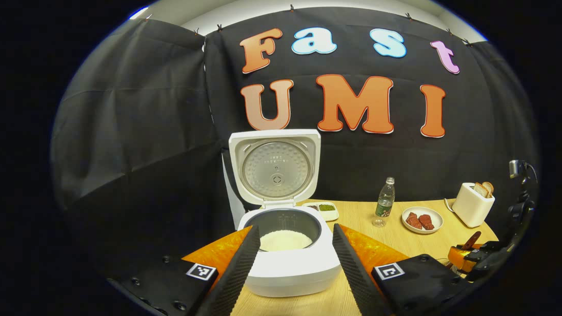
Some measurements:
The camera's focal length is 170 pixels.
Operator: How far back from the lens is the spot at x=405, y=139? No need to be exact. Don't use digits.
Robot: Fifty-six centimetres
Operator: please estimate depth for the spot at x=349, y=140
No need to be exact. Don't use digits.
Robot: Seventy centimetres
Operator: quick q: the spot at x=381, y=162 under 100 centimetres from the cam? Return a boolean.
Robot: True
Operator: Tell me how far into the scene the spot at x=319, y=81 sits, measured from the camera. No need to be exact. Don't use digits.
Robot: Sixty-nine centimetres
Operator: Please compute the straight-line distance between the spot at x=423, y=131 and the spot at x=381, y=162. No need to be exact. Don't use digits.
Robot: Twenty-seven centimetres
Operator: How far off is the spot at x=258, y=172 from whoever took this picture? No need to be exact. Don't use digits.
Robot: Forty-seven centimetres
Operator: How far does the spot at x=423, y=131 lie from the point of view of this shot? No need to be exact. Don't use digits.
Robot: Fifty-one centimetres
